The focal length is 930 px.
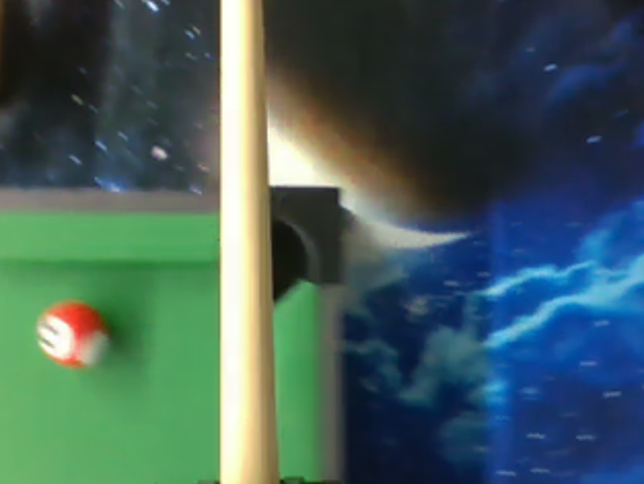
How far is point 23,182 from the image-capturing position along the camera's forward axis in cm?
43.1

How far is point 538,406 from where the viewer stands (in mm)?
426

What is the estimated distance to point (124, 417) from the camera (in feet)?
1.212

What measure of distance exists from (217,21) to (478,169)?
0.463ft

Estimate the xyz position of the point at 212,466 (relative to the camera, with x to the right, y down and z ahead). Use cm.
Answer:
(-4.3, 8.9, 36.7)

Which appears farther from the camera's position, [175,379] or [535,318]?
[535,318]

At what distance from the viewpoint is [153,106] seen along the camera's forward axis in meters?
0.435

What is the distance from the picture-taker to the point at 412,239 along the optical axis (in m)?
0.431

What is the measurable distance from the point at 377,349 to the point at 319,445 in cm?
8.2

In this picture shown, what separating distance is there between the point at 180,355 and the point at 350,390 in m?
0.091

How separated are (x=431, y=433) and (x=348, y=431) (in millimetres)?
37

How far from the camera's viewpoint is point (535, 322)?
0.429m

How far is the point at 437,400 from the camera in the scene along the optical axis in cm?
42.6

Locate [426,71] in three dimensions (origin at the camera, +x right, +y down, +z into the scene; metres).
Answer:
(0.049, -0.080, 0.438)

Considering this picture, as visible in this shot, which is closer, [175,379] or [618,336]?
[175,379]

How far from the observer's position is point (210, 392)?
370 millimetres

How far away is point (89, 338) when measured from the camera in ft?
1.152

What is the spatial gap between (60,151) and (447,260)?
18.8cm

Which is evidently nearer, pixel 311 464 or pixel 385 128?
pixel 311 464

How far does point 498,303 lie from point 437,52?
0.120 m

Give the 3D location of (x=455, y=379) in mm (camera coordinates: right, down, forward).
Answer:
(60, 63, 426)
